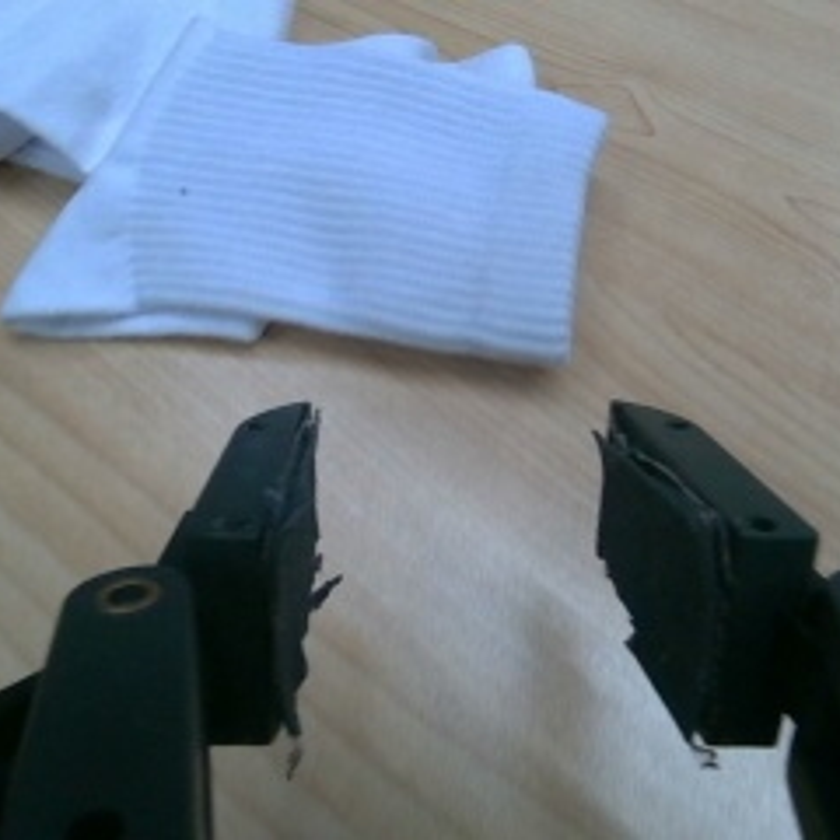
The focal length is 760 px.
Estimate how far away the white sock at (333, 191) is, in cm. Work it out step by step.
Actual size ≈ 11.9 cm
Opposite edges: (93, 178), (582, 206)
Size in the image = √((582 − 93)² + (206 − 178)²) = 490 px
Depth = focal length × actual size / size in the image = 760 × 11.9 / 490 = 18.5 cm
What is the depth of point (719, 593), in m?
0.074
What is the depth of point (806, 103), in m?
0.199
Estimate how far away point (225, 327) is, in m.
0.175
